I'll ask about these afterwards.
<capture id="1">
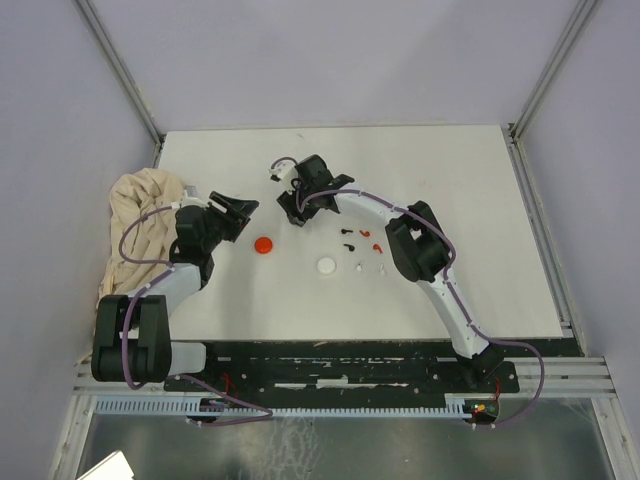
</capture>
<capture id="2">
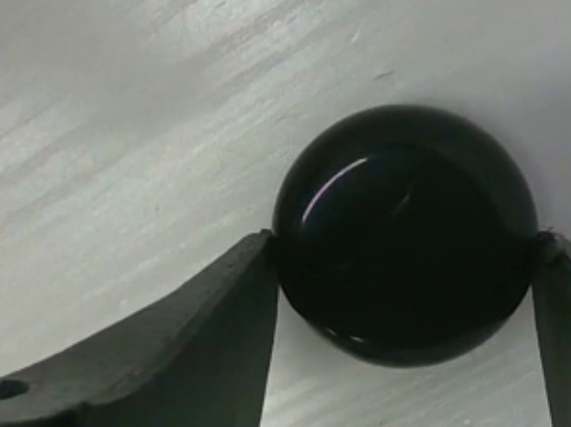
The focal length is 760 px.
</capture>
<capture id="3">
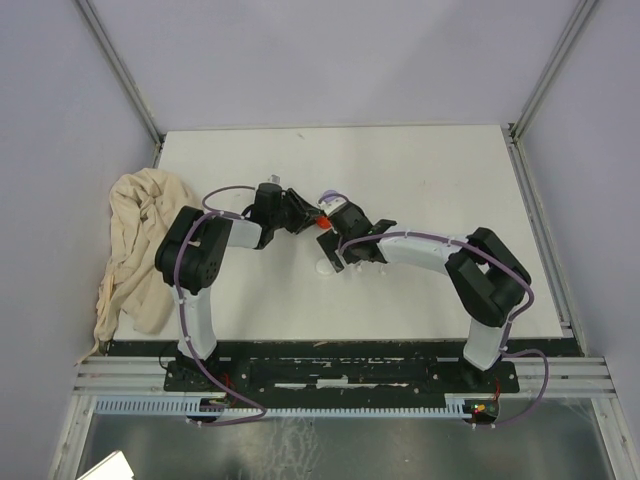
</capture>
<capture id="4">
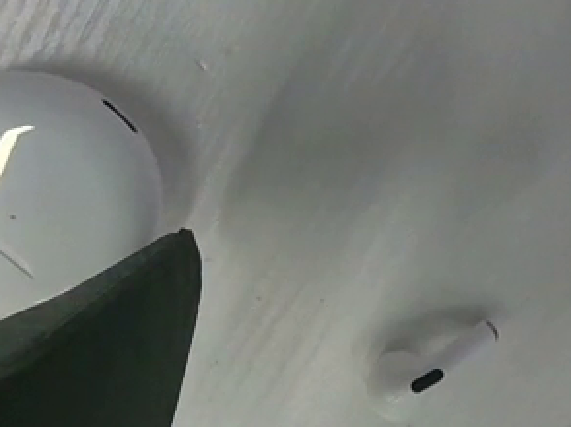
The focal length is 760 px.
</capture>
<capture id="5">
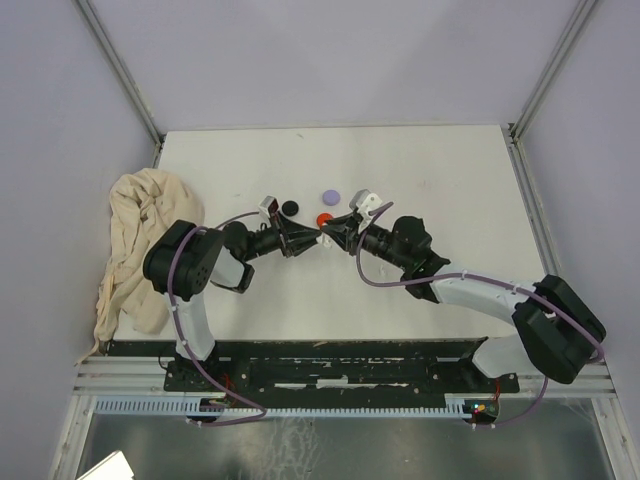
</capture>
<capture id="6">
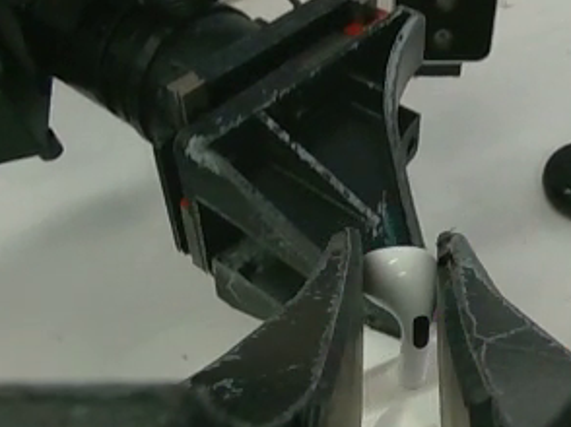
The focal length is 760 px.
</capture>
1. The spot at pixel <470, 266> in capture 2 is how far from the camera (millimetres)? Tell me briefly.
About 135 millimetres.
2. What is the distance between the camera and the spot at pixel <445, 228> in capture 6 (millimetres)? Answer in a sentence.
It's about 395 millimetres away.
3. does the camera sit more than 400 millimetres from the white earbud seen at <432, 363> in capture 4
No.
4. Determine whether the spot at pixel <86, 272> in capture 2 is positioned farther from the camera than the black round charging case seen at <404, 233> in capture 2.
Yes.
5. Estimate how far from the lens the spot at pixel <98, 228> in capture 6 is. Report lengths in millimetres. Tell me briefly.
422 millimetres.
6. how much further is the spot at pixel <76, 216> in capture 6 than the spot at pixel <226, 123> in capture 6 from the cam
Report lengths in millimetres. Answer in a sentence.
That's about 212 millimetres.
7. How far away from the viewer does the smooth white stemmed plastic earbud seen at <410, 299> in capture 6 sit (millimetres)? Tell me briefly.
Depth: 144 millimetres.
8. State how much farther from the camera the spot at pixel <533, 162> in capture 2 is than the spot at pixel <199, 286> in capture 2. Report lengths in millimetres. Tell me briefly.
26 millimetres farther.
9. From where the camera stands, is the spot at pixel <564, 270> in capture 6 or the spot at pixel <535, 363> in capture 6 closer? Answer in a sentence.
Pretty sure it's the spot at pixel <535, 363> in capture 6.
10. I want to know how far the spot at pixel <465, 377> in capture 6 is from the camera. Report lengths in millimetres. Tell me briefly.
80 millimetres or so.
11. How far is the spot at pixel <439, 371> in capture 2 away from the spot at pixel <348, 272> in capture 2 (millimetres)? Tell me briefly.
Just about 34 millimetres.
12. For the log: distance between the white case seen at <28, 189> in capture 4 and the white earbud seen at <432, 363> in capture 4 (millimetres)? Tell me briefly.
Looks like 94 millimetres.
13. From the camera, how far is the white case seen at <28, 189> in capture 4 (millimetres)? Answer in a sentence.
The white case seen at <28, 189> in capture 4 sits about 168 millimetres away.
